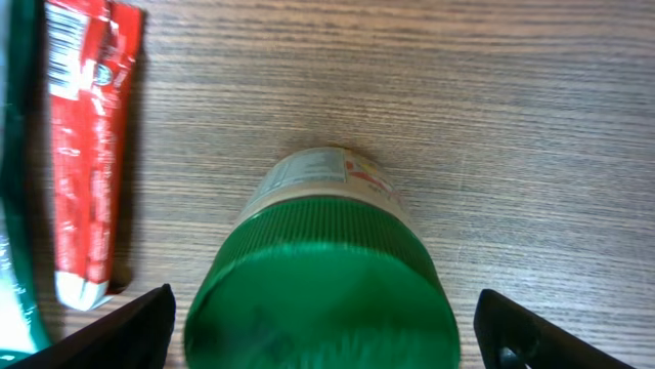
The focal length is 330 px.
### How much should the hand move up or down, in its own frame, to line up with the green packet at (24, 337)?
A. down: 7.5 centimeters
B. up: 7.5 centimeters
A

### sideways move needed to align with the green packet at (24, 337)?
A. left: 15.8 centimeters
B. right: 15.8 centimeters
A

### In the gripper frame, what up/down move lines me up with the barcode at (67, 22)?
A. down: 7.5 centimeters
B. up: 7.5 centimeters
B

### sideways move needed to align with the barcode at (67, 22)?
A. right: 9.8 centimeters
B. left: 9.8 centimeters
B

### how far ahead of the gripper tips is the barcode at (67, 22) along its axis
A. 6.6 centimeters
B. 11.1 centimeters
A

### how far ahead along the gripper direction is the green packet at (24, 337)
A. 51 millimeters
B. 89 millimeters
A

